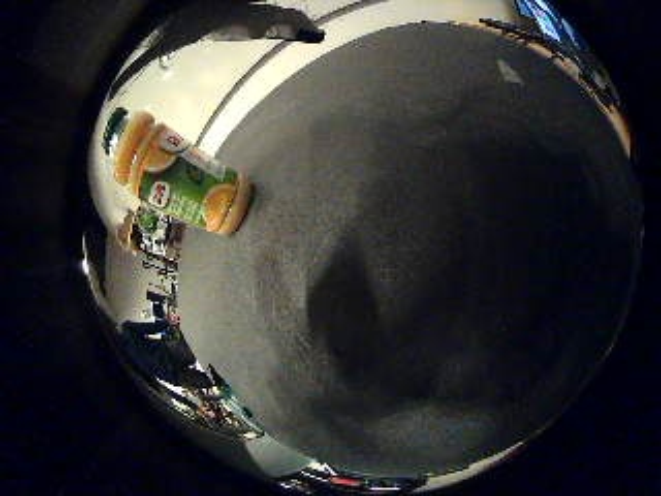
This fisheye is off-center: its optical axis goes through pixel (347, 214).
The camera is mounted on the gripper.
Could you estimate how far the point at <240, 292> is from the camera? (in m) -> About 0.099m
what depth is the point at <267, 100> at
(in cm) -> About 43.9cm
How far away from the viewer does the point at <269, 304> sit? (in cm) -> About 8.2cm
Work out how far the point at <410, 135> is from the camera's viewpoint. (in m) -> About 0.089m
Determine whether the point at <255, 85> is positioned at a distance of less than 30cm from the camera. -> Nope
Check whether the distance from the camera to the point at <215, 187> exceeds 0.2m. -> Nope
